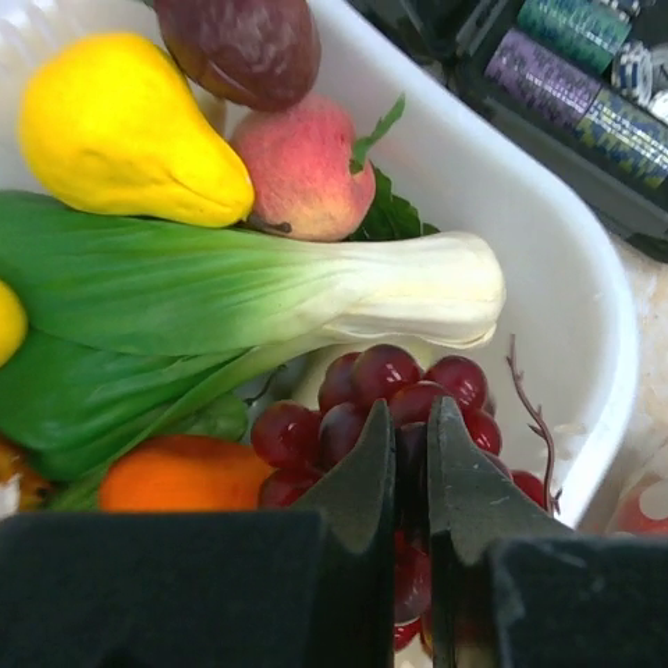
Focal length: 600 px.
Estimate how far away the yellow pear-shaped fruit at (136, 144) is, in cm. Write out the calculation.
Actual size ≈ 6.7 cm
Edges: (58, 198), (197, 103)
Size in the image = √((197 - 58)² + (198 - 103)²) = 168 px
Depth = focal length × actual size / size in the image = 600 × 6.7 / 168 = 23.9 cm
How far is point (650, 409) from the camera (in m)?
0.406
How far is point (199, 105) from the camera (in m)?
0.249
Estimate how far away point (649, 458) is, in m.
0.365
